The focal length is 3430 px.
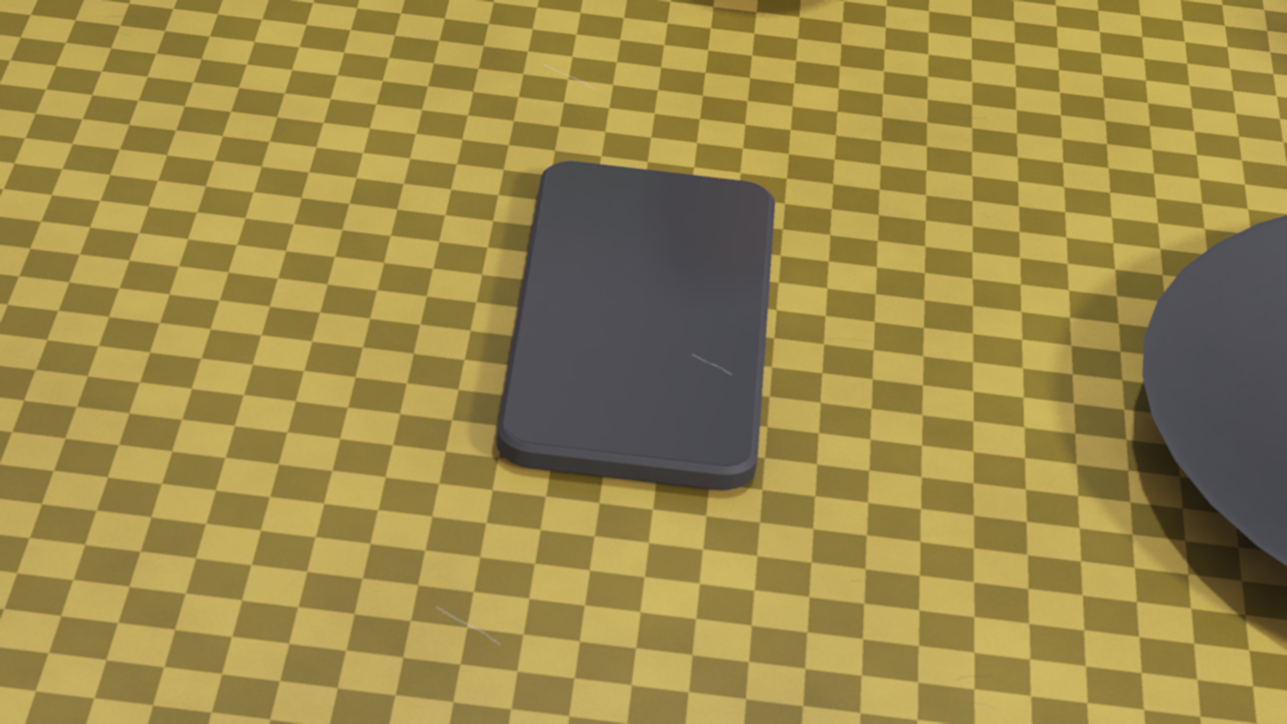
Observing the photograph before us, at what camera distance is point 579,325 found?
964 mm

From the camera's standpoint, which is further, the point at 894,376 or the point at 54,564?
the point at 894,376

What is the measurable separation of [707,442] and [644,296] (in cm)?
6.9

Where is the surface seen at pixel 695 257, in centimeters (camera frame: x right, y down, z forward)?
(1.5, -3.0, 99.7)

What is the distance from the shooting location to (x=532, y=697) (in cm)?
84.7

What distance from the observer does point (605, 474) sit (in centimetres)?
92.0

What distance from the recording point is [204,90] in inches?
41.82

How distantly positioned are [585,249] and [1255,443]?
7.88 inches

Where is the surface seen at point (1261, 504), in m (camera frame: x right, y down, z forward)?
(0.165, 0.038, 0.915)

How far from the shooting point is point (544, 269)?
985mm

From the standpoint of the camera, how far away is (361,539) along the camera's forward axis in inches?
35.07

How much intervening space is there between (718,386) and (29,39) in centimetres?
27.2

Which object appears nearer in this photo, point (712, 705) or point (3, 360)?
point (712, 705)

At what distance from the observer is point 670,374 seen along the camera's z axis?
949 millimetres

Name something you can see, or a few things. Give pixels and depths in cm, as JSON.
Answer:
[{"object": "phone", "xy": [641, 328], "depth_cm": 96.6}]

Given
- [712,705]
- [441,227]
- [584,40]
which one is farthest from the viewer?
[584,40]

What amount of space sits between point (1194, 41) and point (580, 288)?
0.276 meters

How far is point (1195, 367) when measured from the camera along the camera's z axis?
3.158 ft
